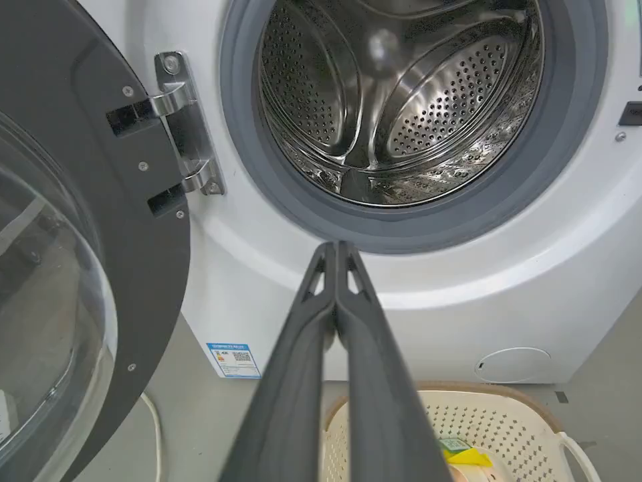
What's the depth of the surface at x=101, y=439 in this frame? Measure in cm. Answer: 31.7 cm.
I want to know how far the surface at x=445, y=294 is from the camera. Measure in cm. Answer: 42.0 cm.
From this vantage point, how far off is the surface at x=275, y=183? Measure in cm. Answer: 35.3 cm.
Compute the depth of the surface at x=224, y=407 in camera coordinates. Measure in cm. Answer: 59.8 cm.
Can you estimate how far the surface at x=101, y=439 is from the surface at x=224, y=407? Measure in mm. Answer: 304 mm.
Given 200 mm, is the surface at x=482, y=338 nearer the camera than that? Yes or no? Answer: No.
